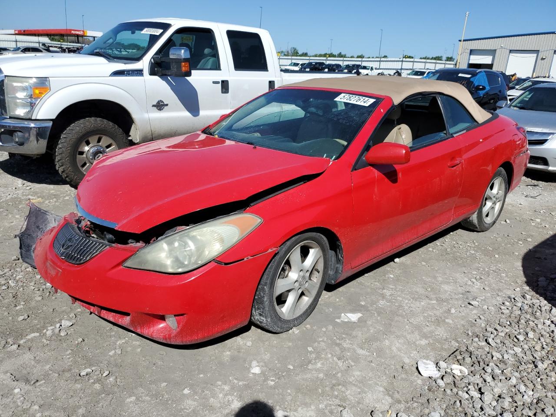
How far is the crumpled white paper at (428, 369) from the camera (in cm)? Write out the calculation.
Opposite edges: (417, 369), (438, 369)
Physical size ≈ 12.4 cm
Apparent size = 438 − 417 = 21 px
Focal length ≈ 450 px
Distance from the camera = focal length × physical size ÷ apparent size = 450 × 12.4 ÷ 21 = 265.7 cm
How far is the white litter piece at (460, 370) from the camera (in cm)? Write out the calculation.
Opposite edges: (450, 368), (468, 372)
Physical size ≈ 11.0 cm
Apparent size = √((468 − 450)² + (372 − 368)²) = 18 px
Distance from the camera = focal length × physical size ÷ apparent size = 450 × 11.0 ÷ 18 = 275.0 cm
